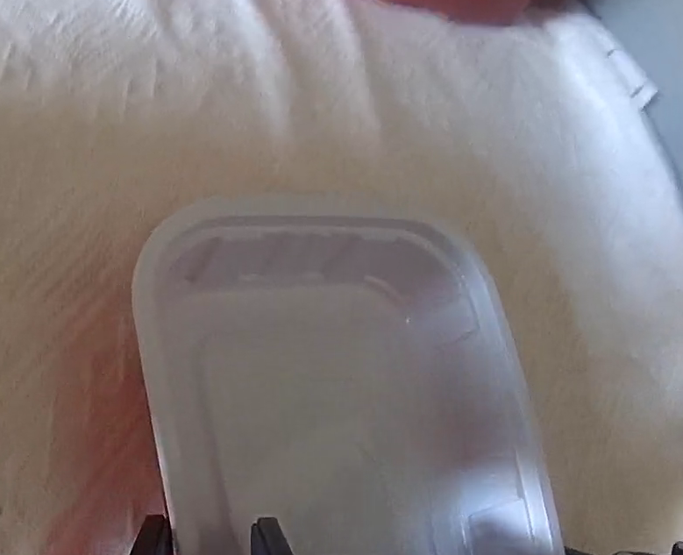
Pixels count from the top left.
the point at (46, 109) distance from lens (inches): 8.1
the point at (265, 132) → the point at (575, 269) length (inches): 6.6
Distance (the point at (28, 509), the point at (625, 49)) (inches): 16.4
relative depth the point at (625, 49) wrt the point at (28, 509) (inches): 9.3
